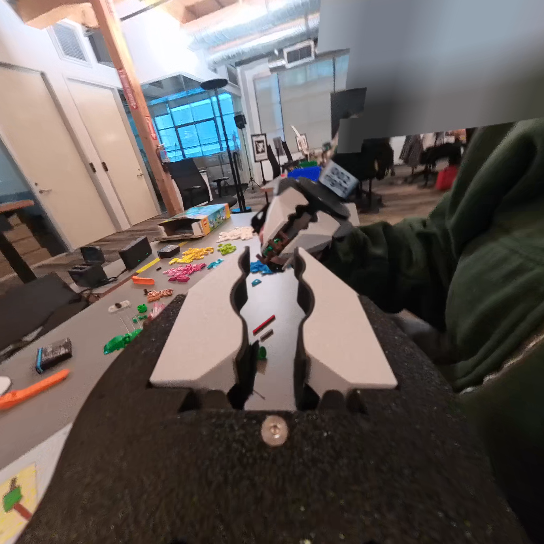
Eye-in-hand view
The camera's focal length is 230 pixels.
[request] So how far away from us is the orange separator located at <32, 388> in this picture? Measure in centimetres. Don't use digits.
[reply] thirty centimetres
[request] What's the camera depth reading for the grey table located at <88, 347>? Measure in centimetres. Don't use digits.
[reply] thirty-seven centimetres
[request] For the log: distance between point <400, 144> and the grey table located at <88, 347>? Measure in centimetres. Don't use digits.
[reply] six hundred five centimetres
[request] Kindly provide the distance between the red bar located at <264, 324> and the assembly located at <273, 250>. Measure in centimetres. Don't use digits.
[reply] twenty-one centimetres
